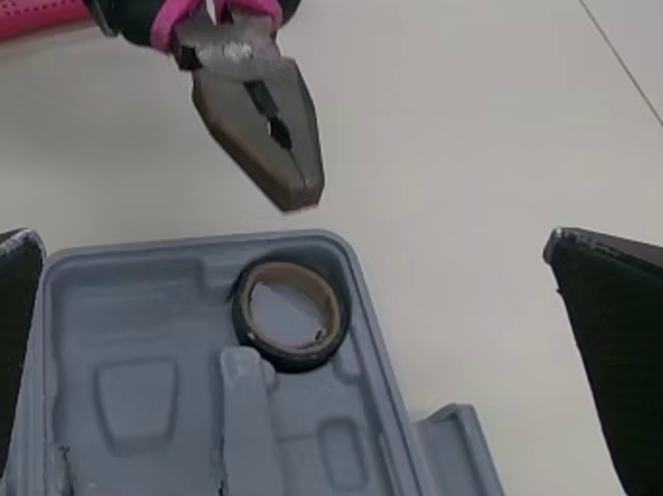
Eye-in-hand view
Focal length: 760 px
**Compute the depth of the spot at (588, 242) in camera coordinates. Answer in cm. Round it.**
10 centimeters.

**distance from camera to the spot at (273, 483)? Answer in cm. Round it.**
24 centimeters.

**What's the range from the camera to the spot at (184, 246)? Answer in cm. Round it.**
28 centimeters.

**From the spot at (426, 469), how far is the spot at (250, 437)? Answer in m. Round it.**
0.06 meters.

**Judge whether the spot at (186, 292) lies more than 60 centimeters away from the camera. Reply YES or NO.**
NO.

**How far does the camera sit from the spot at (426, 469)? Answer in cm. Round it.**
25 centimeters.

